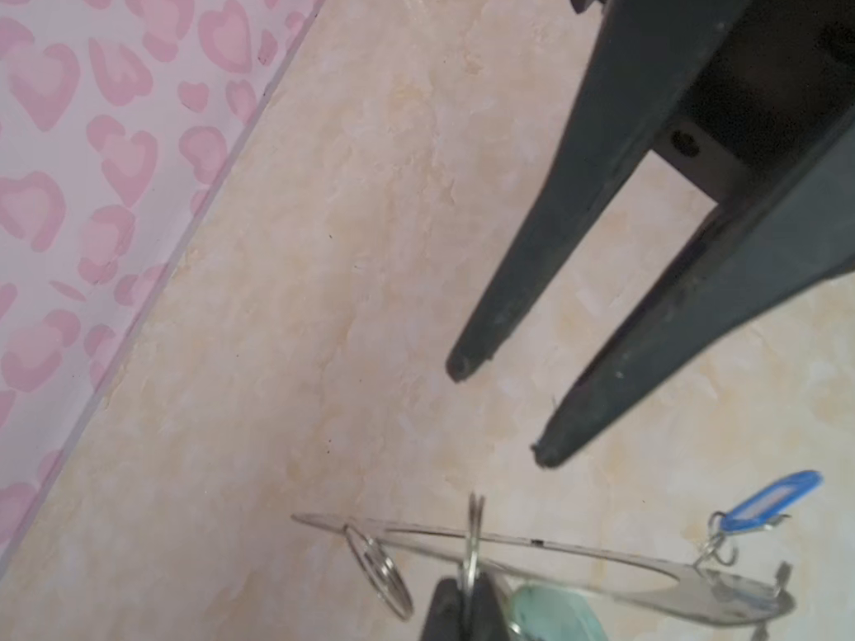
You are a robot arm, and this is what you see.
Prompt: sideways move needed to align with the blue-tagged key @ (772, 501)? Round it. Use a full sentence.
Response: The side offset from the fingertips to the blue-tagged key @ (772, 501) works out to 18 centimetres right.

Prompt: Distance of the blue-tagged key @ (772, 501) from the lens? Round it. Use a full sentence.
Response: The range from the camera to the blue-tagged key @ (772, 501) is 32 centimetres.

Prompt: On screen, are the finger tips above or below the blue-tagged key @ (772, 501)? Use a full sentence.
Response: In the frame, the finger tips are below the blue-tagged key @ (772, 501).

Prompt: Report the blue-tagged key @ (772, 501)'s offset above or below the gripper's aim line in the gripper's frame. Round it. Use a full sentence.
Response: The TCP, moving up or down in the end effector's frame to center on the blue-tagged key @ (772, 501), needs to go 16 centimetres down.

